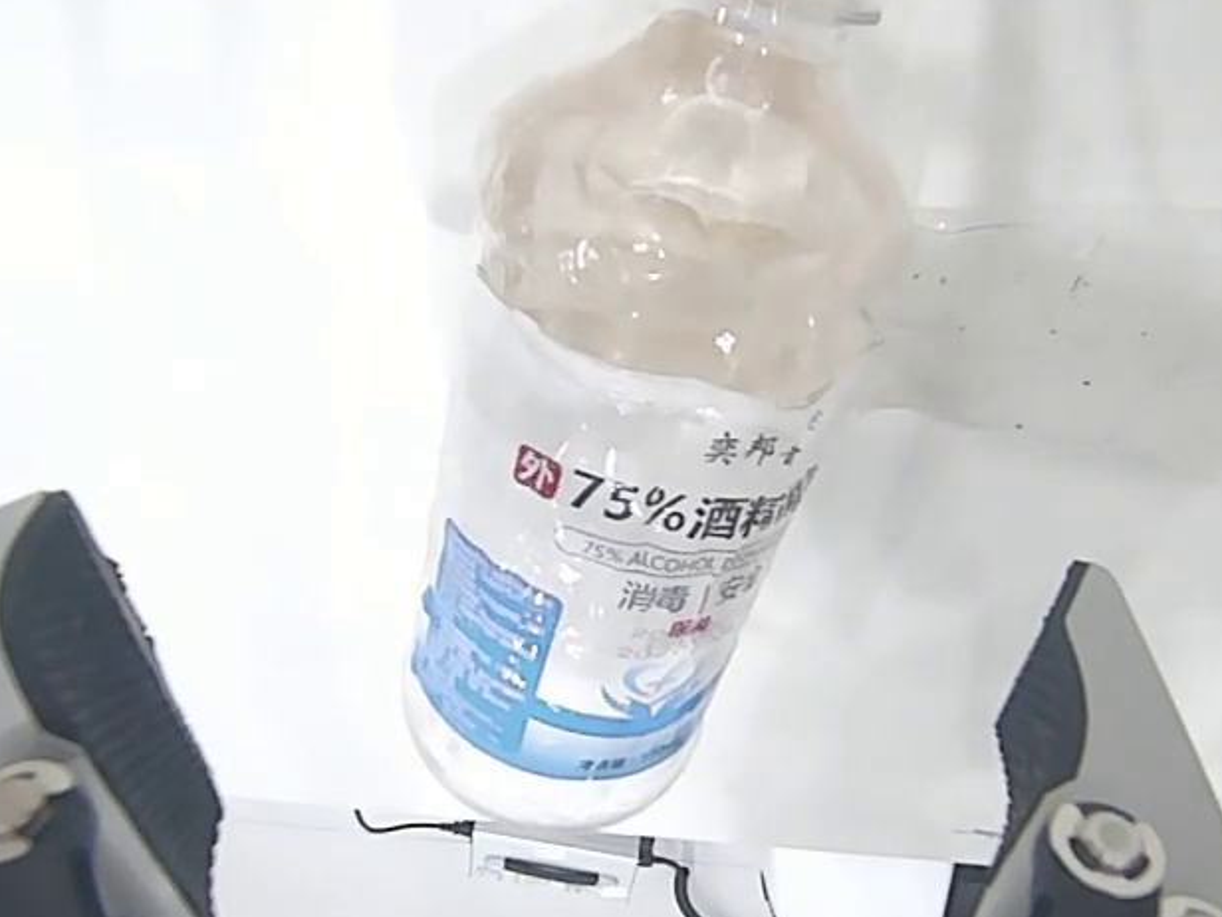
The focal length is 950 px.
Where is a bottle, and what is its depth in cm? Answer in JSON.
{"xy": [691, 223], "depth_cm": 12.6}
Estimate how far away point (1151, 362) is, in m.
0.180
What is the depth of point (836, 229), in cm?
13.0
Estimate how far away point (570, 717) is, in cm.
16.7
